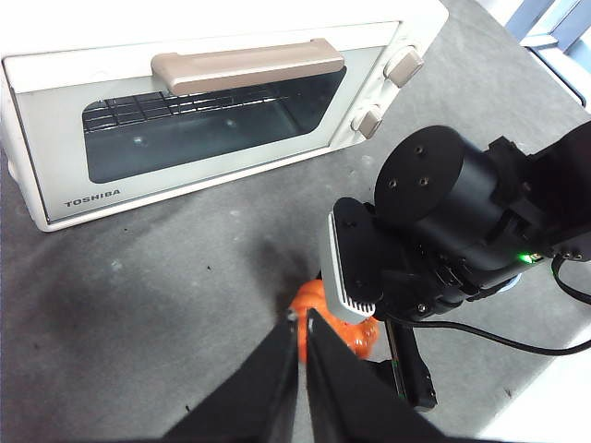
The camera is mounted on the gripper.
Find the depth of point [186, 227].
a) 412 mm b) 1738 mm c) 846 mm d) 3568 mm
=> a
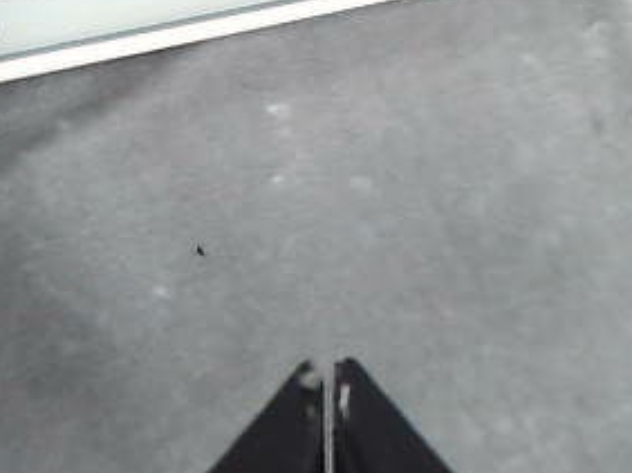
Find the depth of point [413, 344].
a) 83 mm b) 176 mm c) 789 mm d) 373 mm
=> d
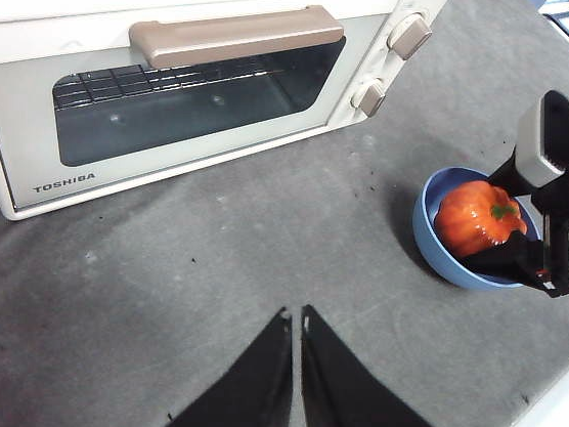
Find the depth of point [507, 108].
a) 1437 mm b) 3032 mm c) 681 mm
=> c
